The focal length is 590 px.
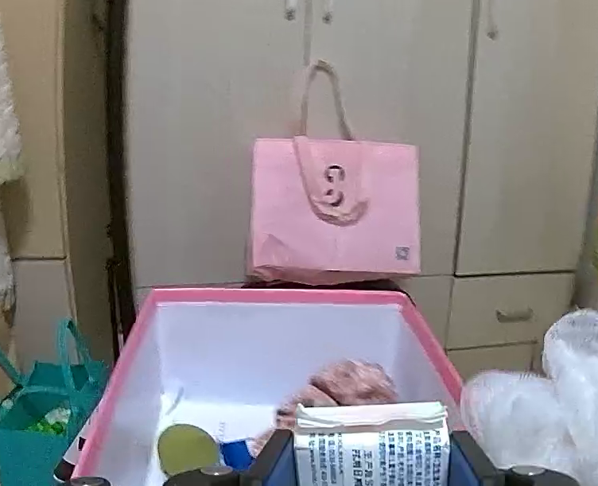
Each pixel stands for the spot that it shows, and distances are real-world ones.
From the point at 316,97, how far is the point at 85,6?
60.1cm

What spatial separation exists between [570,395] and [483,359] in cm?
132.6

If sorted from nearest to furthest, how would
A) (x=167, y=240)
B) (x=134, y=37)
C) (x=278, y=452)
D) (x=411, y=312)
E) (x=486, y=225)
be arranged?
(x=278, y=452), (x=411, y=312), (x=134, y=37), (x=167, y=240), (x=486, y=225)

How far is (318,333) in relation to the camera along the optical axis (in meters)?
0.47

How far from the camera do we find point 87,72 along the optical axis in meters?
1.29

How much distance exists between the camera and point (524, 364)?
55.70 inches

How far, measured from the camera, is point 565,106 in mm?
1235

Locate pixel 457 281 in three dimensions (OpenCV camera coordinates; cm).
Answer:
(35.8, 8.3, 131.1)

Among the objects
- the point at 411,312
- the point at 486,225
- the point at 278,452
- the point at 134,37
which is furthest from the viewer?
the point at 486,225

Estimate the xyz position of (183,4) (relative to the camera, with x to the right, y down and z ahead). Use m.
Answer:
(-0.228, -0.458, 1.063)

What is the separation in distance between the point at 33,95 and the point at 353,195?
71.1 cm

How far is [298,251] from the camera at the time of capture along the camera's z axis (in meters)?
1.08

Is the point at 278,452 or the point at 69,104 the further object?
the point at 69,104

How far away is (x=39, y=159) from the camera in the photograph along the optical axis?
119.9cm

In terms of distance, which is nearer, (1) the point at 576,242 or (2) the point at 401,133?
(2) the point at 401,133

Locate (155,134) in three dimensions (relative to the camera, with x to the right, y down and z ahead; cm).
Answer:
(-28.0, -21.4, 112.1)

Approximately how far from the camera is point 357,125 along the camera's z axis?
1.18m

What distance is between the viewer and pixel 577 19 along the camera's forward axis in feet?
3.87

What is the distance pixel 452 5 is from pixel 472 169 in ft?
1.17

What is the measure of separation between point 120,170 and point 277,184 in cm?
35.4

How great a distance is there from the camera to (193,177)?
3.790 feet

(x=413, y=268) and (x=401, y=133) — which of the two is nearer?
(x=413, y=268)

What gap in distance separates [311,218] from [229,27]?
1.324ft
